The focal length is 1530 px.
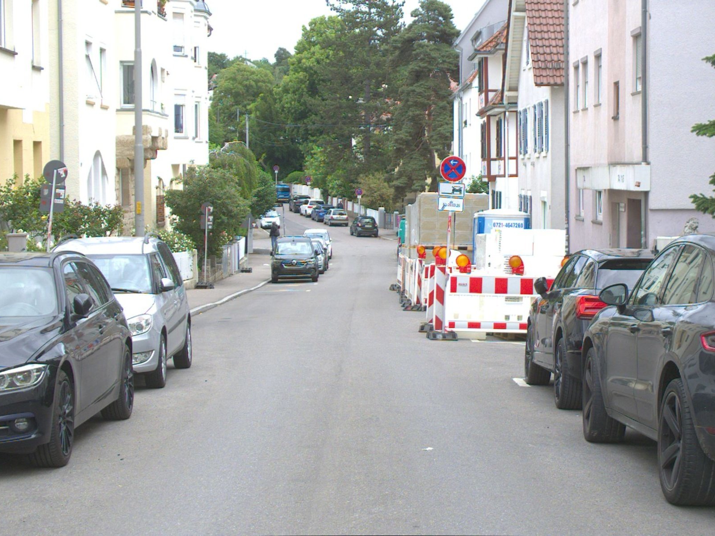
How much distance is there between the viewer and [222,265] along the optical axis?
55.5m

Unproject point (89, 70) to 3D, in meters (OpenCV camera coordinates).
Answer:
(-7.29, -5.32, 41.71)

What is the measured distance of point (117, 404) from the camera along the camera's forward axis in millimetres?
12094

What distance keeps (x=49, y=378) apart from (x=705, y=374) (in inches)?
163

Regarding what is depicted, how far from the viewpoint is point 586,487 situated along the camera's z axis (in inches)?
379

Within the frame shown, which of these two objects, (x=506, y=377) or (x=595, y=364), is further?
(x=506, y=377)

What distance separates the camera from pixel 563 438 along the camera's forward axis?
39.5 ft

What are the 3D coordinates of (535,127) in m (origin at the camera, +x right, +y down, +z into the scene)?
(6.41, -5.02, 55.14)

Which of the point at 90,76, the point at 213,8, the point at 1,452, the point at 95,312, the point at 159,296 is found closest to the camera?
the point at 1,452

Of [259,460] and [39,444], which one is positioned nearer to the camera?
[39,444]

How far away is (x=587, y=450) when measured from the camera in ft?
37.5

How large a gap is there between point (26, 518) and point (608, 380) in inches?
187

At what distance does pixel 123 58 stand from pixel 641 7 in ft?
62.8

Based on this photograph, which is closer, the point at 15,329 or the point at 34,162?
the point at 15,329

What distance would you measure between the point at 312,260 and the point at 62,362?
49.2 meters

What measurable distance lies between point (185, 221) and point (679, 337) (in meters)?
51.5

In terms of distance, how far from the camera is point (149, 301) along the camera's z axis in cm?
1603

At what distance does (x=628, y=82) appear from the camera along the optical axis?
34.5 m

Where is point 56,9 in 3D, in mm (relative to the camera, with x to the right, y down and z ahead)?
(-7290, -6230, 37141)

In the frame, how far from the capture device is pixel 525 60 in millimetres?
55145

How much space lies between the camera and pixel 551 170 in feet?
164

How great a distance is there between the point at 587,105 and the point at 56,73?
46.5ft

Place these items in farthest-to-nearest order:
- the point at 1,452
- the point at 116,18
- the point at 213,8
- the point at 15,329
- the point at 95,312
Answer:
1. the point at 213,8
2. the point at 116,18
3. the point at 95,312
4. the point at 15,329
5. the point at 1,452
